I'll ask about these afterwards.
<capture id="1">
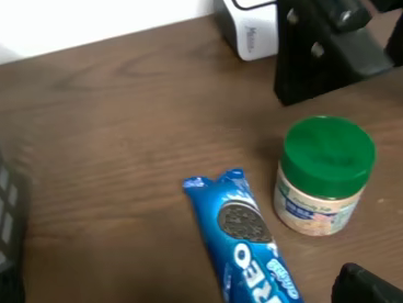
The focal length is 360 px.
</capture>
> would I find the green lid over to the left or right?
right
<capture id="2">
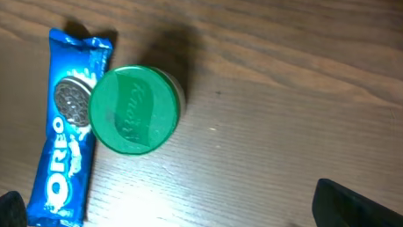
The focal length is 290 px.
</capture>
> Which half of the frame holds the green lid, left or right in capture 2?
left
